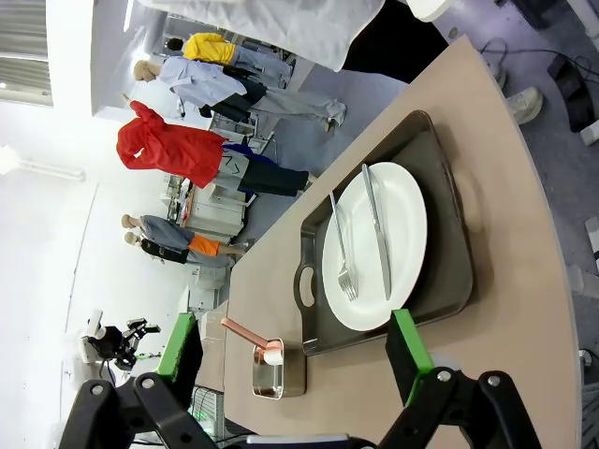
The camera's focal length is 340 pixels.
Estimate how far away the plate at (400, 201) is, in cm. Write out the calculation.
Real size ≈ 25.6 cm
Edges: (355, 330), (393, 163)
Apparent size = √((393 − 355)² + (330 − 163)²) = 171 px
Distance from the camera = focal length × real size / apparent size = 340 × 25.6 / 171 = 50.9 cm
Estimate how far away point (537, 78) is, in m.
1.034
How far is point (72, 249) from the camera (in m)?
4.336
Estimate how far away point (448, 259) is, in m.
0.381
